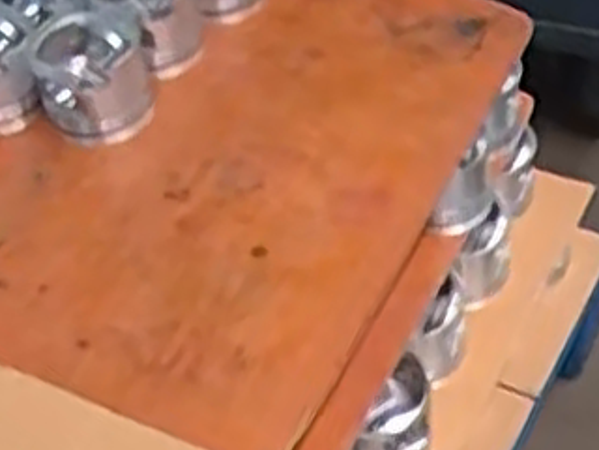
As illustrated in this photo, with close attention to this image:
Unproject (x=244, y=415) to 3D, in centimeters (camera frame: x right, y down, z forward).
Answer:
(-4.6, 16.0, 104.0)

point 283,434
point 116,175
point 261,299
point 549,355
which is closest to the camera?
point 283,434

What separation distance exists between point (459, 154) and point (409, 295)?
0.150 metres

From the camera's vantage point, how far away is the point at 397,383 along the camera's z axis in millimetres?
1221

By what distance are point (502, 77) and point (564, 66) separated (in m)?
0.541

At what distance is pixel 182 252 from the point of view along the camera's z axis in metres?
1.190

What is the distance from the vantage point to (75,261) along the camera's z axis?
47.81 inches

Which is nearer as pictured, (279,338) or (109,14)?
(279,338)

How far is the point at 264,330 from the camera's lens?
3.603ft

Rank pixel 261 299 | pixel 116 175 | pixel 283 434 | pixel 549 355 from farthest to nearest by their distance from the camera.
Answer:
pixel 549 355 > pixel 116 175 > pixel 261 299 > pixel 283 434

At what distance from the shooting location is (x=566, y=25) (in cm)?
172.7

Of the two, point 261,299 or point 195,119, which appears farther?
point 195,119

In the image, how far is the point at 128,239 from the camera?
1.212 metres

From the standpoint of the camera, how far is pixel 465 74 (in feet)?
4.256

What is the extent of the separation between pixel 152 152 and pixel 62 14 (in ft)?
0.620

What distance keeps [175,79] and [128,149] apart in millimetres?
106

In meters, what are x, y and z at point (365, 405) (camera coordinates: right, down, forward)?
(0.062, 0.169, 1.144)

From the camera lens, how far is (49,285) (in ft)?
3.818

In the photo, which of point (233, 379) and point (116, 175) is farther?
point (116, 175)

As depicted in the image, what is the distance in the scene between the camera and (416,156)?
4.013 ft

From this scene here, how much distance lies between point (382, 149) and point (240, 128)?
0.161m

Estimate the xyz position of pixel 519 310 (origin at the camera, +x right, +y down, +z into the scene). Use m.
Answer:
(0.263, 0.102, 1.455)

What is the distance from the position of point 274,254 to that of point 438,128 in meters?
0.218
